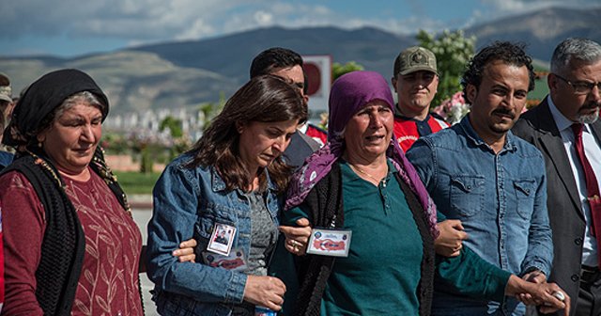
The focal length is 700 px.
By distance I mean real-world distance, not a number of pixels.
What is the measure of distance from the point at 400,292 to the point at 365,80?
93cm

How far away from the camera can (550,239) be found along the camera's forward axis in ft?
11.5

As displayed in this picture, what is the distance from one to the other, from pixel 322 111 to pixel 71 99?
1397 centimetres

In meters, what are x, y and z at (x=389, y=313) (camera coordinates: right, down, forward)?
(0.38, 0.66, 2.99)

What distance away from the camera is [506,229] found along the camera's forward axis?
11.0 feet

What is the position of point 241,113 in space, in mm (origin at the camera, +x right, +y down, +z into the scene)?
(-254, -193, 3049)

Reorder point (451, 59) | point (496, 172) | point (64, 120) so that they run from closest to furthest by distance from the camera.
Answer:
1. point (64, 120)
2. point (496, 172)
3. point (451, 59)

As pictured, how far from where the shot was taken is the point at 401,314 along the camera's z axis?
302cm

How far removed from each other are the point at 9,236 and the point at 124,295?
0.59 m

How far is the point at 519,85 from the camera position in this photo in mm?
3424

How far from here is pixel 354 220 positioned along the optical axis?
3.04 m

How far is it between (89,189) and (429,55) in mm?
3351

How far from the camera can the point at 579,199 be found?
3.82m

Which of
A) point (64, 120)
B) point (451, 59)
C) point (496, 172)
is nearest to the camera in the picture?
point (64, 120)

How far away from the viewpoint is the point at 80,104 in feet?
9.26

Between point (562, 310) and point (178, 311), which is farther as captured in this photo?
point (562, 310)

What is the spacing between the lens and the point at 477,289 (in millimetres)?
3238

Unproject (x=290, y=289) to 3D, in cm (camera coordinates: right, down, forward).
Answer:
(-4, 57, 307)

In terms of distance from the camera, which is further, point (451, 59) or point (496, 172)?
point (451, 59)

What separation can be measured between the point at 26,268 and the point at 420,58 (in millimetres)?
3731

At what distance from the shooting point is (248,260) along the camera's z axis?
10.00ft

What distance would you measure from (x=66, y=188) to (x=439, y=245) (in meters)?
1.65

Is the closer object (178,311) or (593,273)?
(178,311)
